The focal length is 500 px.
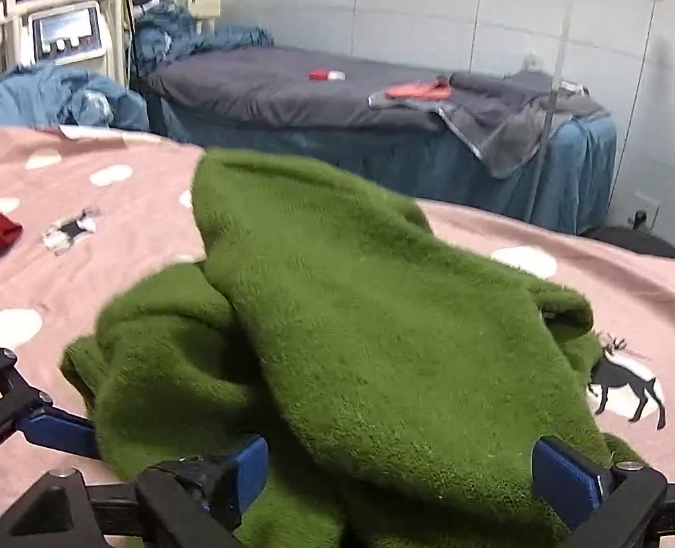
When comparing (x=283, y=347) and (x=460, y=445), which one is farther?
(x=283, y=347)

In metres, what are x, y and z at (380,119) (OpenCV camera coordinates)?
(0.082, -0.317, 0.987)

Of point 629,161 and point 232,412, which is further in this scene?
point 629,161

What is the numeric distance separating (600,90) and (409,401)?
4.837 feet

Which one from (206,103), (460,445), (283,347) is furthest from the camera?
(206,103)

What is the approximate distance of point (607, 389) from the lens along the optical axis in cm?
28.9

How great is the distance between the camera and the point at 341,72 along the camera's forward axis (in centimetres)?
149.8

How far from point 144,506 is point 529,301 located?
18.2 centimetres

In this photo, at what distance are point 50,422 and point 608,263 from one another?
1.449 feet

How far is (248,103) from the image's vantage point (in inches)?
51.73

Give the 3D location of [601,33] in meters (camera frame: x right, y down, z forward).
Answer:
(0.741, -0.738, 1.199)

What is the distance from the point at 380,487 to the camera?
5.56 inches

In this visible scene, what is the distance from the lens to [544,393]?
6.57 inches

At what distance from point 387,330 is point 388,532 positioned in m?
0.076

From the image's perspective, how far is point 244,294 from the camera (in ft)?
0.616

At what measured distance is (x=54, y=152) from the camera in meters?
0.773

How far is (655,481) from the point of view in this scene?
0.071 meters

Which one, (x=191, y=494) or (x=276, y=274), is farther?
(x=276, y=274)

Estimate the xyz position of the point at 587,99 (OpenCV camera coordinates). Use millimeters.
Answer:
(615, -459, 1096)

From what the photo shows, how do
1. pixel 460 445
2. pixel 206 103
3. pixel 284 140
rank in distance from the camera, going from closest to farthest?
pixel 460 445, pixel 284 140, pixel 206 103

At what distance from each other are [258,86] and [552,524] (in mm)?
1395

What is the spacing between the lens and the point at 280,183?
27.1cm

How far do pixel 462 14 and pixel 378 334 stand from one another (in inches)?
65.63
